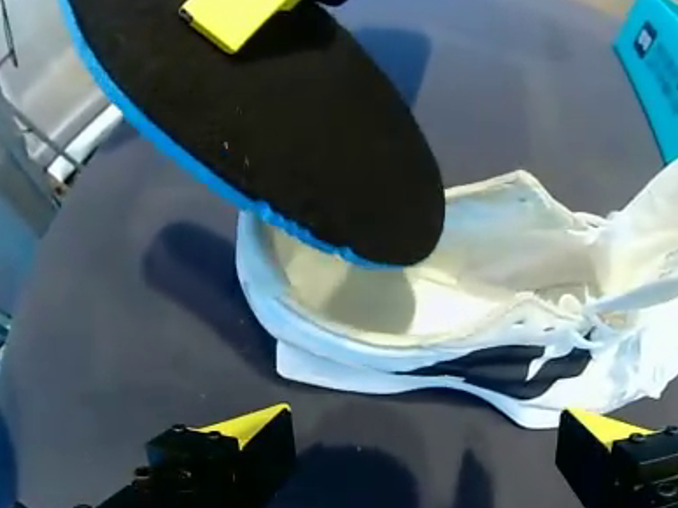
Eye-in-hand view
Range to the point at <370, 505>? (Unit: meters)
0.177 m

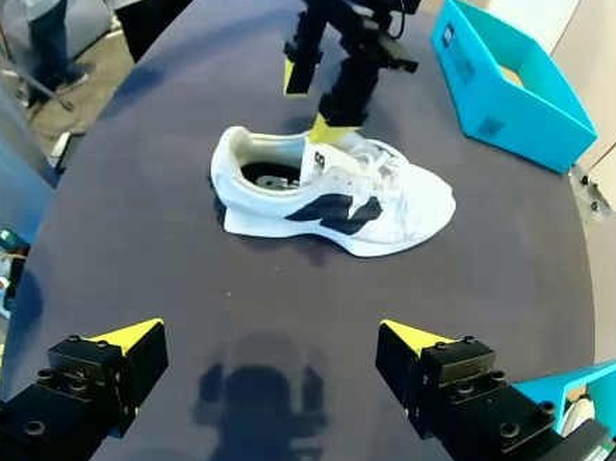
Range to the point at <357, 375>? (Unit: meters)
0.293 m

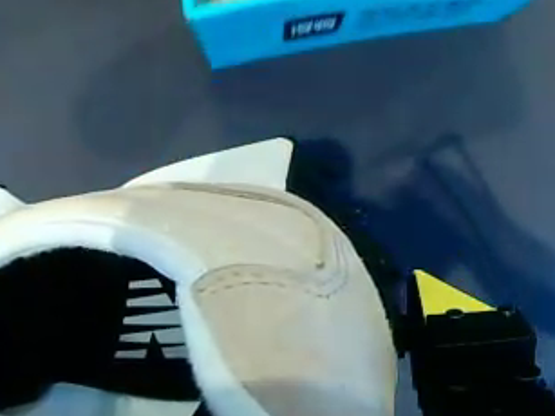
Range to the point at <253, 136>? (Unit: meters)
0.398 m

